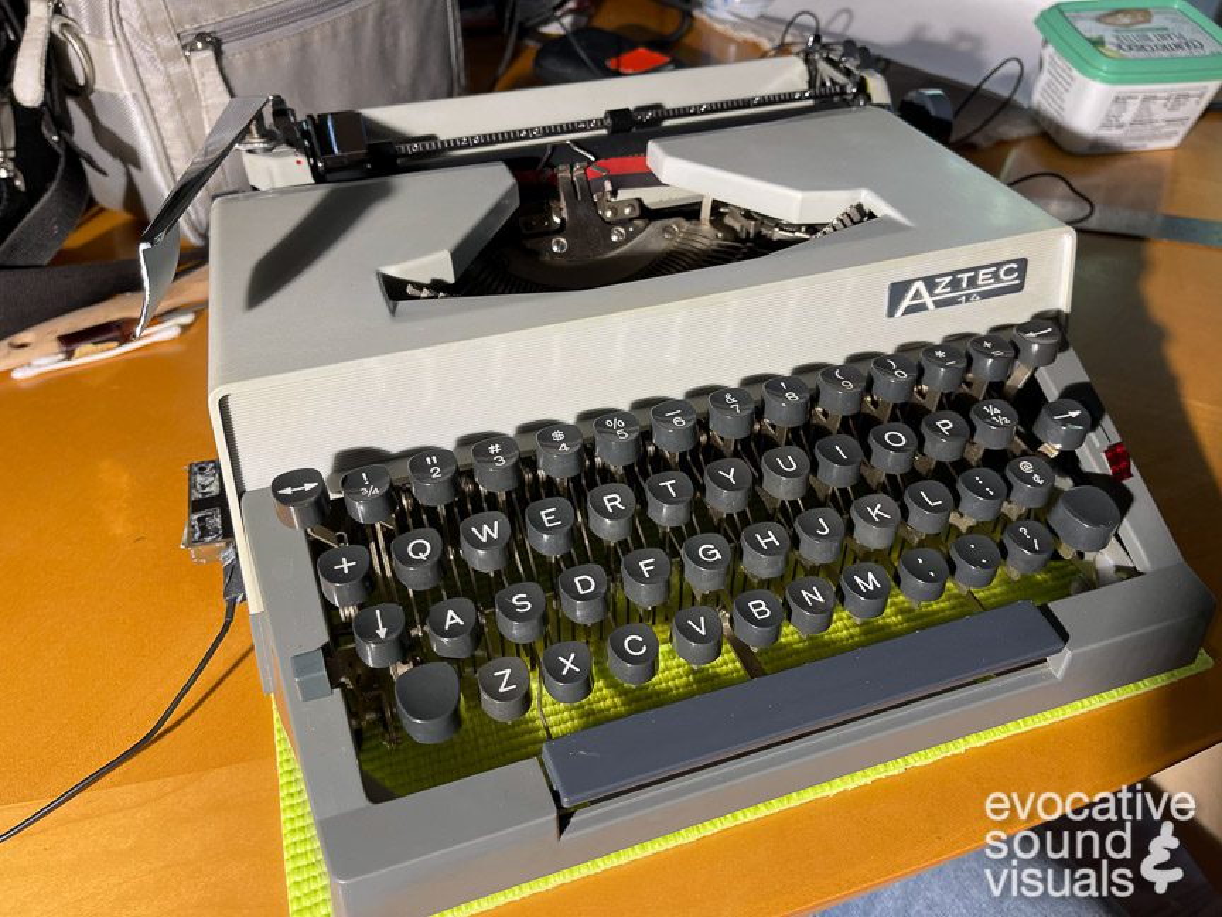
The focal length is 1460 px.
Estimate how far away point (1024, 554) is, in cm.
43.3
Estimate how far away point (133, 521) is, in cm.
50.7
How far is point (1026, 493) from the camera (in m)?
0.441
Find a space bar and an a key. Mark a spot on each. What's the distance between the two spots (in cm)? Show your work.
Space bar: at (794, 704), depth ~ 40.3 cm
A key: at (429, 702), depth ~ 38.5 cm
Gap in the image plane ~ 9.8 cm
Depth gap = 40.3 - 38.5 = 1.8 cm
Distance = sqrt(gap in the image plane**2 + depth gap**2) = sqrt(9.8**2 + 1.8**2) = 10.0 cm
